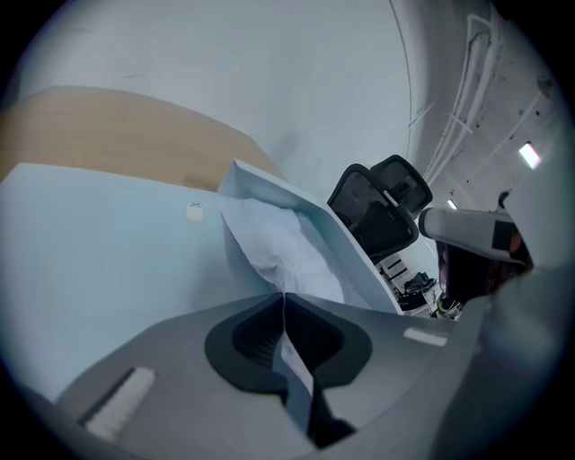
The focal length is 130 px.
Has point <169, 157> got more than 40 centimetres of space between it and the camera? (Y/N) -> N
Report the depth value at point <190, 151>. -> Point <190, 151> sits 20.7 centimetres from the camera.
Compute the depth of point <384, 249> in camera coordinates. -> From where the picture was taken, point <384, 249> is about 63.9 centimetres away.
Please report the distance between the lens and point <248, 235>. -> Seen from the camera, point <248, 235> lies at a depth of 15.4 centimetres.
Which sits in front relative to the camera, point <267, 137> or point <187, 216>? -> The nearer to the camera, of point <267, 137> and point <187, 216>, is point <187, 216>.
Say how far point <267, 137> is from point <187, 216>. -> Measured in 3D, the distance from point <267, 137> to point <187, 216> is 76.0 centimetres.
If I'm looking through this camera, how far away is point <305, 139>? -> Along the camera's viewing axis, point <305, 139> is 81.7 centimetres out.
